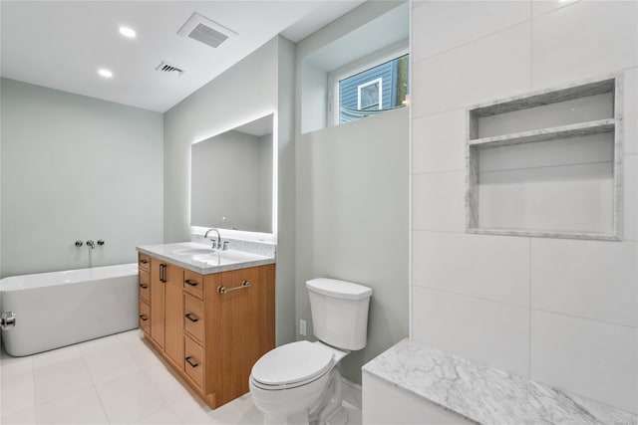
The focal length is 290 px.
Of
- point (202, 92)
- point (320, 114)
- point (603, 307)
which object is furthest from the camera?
point (202, 92)

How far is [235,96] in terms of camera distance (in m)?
2.64

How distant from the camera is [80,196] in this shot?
10.7ft

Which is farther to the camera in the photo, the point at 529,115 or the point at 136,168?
the point at 136,168

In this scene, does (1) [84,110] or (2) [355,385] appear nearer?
(2) [355,385]

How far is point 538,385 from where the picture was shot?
1.13 meters

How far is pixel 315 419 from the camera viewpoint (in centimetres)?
164

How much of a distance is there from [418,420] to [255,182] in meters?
1.91

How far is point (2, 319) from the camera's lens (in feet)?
7.63

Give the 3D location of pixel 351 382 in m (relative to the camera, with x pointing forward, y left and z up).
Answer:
(1.94, -0.22, -1.14)

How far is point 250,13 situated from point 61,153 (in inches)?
108

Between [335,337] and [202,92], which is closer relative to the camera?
[335,337]

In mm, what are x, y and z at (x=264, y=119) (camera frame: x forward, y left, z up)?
(2305, 432, 737)

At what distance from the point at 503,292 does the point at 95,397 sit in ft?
8.34

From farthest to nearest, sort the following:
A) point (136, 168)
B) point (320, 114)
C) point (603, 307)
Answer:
point (136, 168) > point (320, 114) > point (603, 307)

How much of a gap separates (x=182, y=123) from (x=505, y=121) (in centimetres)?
333

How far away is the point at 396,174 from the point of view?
1720mm

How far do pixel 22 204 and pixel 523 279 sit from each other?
14.0 feet

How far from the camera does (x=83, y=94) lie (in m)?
3.25

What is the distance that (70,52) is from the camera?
2379mm

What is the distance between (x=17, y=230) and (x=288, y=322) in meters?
2.98

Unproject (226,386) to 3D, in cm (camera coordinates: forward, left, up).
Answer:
(188, 60, -113)

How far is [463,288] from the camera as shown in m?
1.34
